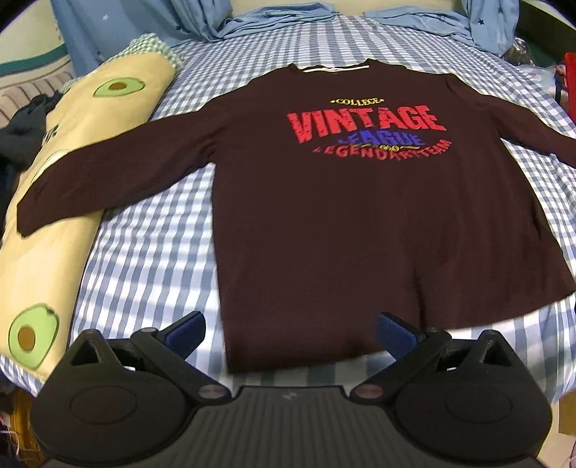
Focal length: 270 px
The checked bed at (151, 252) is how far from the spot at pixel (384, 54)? about 78.7 centimeters
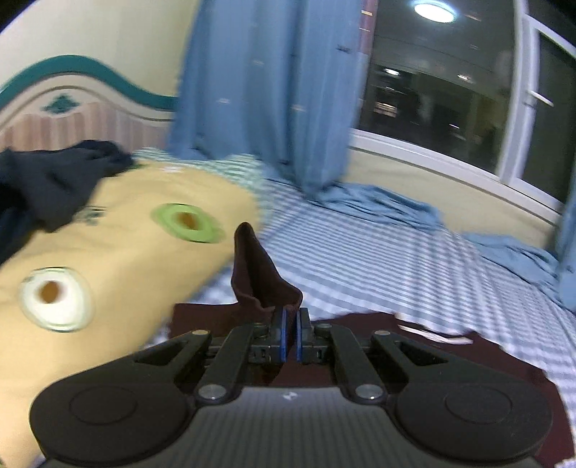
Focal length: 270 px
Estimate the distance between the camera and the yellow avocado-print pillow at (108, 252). about 33.3 centimeters
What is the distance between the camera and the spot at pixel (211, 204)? about 55.1 centimeters
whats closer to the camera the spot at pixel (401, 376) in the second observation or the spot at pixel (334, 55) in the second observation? the spot at pixel (401, 376) in the second observation
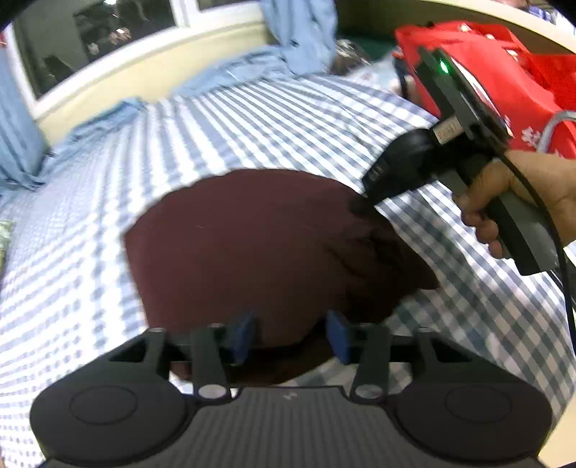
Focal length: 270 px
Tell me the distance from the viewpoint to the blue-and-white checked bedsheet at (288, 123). about 57.4 centimeters
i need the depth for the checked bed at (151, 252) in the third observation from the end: about 35.9 centimeters
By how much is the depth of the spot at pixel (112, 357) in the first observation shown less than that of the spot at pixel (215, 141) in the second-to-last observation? 117.3 centimeters
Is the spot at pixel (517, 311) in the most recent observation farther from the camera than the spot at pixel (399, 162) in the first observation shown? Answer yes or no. no
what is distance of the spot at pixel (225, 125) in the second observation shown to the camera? about 119.6 centimeters
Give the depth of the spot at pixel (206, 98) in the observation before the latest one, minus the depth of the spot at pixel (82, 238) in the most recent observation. 70.0 centimeters
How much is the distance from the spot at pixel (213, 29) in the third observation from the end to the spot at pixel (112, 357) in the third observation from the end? about 125.9 centimeters
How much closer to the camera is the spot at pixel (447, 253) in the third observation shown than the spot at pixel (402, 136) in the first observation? 9.2 centimeters
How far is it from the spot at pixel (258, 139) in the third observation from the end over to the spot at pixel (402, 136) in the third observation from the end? about 25.0 centimeters
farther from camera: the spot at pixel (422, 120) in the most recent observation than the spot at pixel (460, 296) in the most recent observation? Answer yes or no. yes
